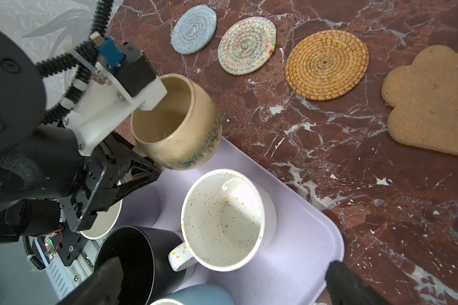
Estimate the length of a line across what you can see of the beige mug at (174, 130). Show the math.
Physical size ≈ 9.0 cm
Opposite edges: (153, 159), (205, 91)
Size in pixels = √((205 − 153)² + (159 − 91)²) = 86 px
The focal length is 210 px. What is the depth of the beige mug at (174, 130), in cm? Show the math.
Depth = focal length × physical size / size in pixels = 210 × 9.0 / 86 = 22.0 cm
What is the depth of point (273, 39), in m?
0.342
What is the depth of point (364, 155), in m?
0.254
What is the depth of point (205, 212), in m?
0.264
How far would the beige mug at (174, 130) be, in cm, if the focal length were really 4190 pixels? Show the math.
Depth = focal length × physical size / size in pixels = 4190 × 9.0 / 86 = 438.5 cm
